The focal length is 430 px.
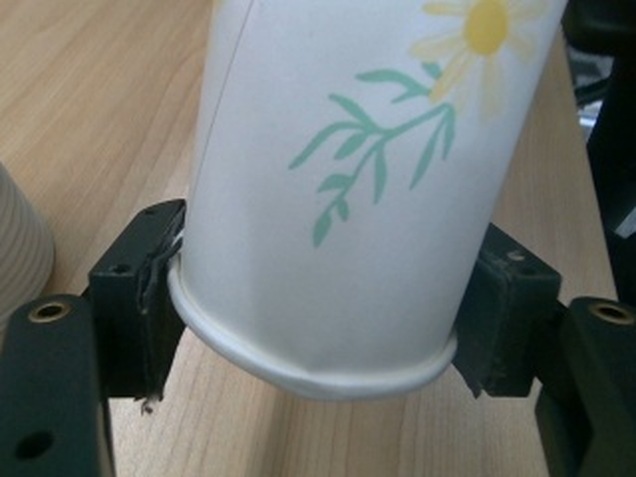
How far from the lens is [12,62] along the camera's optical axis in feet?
0.79

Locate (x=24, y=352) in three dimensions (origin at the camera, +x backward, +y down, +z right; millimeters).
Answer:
(-59, 17, -43)

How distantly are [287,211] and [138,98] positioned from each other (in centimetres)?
20.9

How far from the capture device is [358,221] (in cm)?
6.5

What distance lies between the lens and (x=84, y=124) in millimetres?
220

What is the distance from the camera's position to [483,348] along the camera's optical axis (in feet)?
0.28

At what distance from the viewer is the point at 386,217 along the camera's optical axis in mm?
65

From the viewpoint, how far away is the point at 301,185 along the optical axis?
2.49 inches

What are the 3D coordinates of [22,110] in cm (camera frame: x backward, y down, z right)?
(-22.1, -7.0, -16.1)

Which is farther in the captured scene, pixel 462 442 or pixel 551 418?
pixel 462 442

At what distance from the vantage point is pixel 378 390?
0.248 ft

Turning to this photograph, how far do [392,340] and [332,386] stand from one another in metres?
0.01

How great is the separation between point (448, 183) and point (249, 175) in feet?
0.10

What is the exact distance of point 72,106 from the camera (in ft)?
0.74

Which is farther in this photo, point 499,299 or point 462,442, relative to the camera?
point 462,442

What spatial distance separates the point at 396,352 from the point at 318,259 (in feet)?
0.08

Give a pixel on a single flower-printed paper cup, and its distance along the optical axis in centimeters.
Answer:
(354,199), 6.4 centimeters

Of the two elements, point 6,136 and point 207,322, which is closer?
point 207,322
